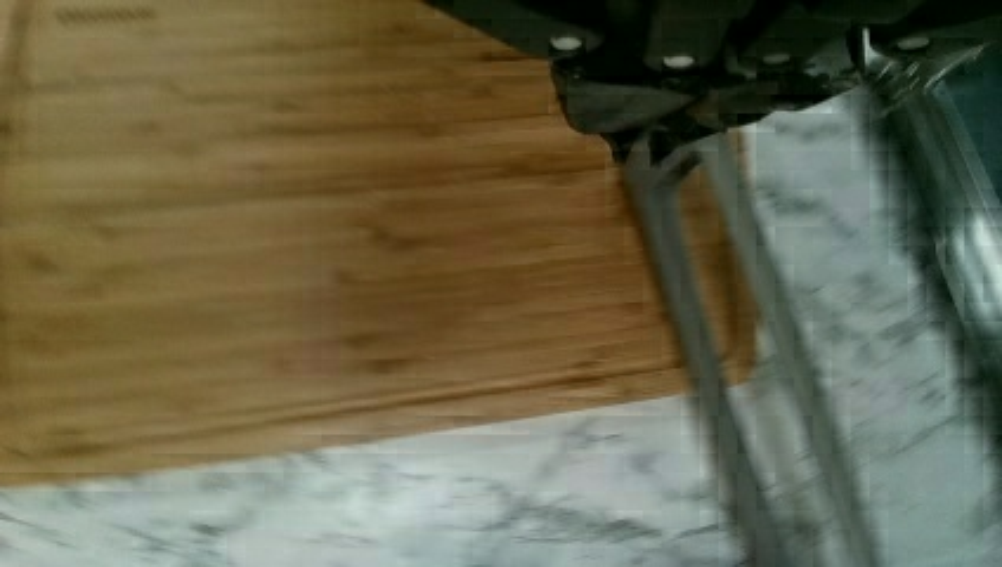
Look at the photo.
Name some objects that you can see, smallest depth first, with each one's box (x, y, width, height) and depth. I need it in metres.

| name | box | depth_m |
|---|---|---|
| wooden cutting board | [0, 0, 754, 484] | 0.382 |
| shiny dark metal object | [874, 47, 128, 366] | 0.455 |

